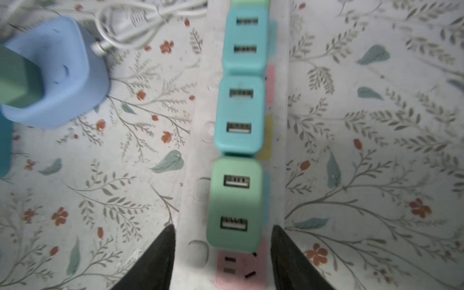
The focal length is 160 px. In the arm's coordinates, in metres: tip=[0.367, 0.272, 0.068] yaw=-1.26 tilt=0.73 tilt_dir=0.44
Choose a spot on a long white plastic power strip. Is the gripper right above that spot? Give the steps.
Long white plastic power strip: at (196, 200)
Spot straight below the gripper: (221, 234)
Offset right in the picture ≈ -0.021 m
Offset up in the picture ≈ 0.015 m
Picture right, in the arm's axes = (cos(yaw), sin(yaw)) = (cos(-1.26), sin(-1.26)) = (0.306, -0.952)
Picture up, in the arm's axes = (-sin(yaw), cos(yaw)) = (0.952, 0.306)
Move = offset right × picture right + offset up × picture up = -0.021 × (0.306, -0.952) + 0.015 × (0.952, 0.306) = (0.008, 0.025) m
New position = tip + move = (0.367, 0.272) + (0.008, 0.025) = (0.375, 0.297) m
Distance to move = √(0.008² + 0.025²) = 0.026 m
Lined up (within 0.02 m)? 0.026 ≥ 0.02, so no
